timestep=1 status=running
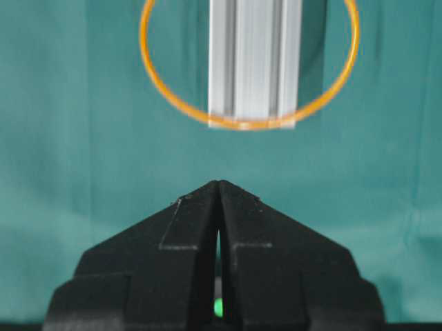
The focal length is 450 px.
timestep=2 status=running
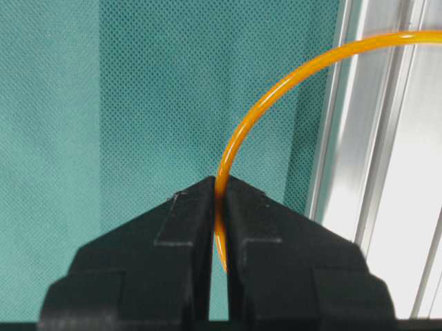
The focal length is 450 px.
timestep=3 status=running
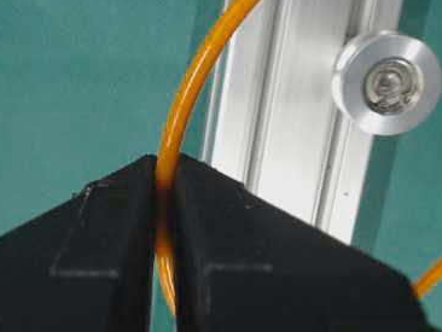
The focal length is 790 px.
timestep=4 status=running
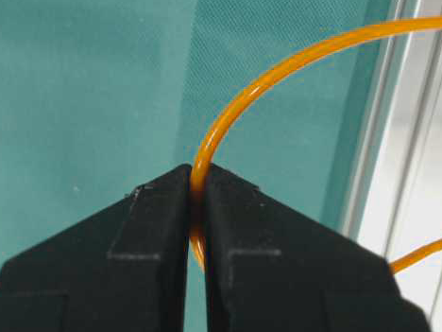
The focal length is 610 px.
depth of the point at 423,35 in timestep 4 251 mm.
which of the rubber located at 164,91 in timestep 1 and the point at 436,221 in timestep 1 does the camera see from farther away The point at 436,221 in timestep 1.
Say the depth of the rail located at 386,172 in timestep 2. 159 mm.
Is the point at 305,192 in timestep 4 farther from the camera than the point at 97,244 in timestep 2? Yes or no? Yes.
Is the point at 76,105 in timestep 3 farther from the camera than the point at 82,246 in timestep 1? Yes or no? No.
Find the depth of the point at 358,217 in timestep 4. 288 mm.
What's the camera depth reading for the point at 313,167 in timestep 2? 182 mm.
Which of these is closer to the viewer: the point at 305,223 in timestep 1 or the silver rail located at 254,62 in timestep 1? The silver rail located at 254,62 in timestep 1.
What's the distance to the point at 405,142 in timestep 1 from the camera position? 345 mm.
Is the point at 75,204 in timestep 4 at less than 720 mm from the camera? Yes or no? Yes.
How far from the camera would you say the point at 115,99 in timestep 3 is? 312 mm.
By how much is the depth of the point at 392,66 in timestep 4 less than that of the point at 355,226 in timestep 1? 92 mm.
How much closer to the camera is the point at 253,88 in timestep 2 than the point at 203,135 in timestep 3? 131 mm.
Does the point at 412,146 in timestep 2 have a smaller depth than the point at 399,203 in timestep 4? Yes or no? Yes.
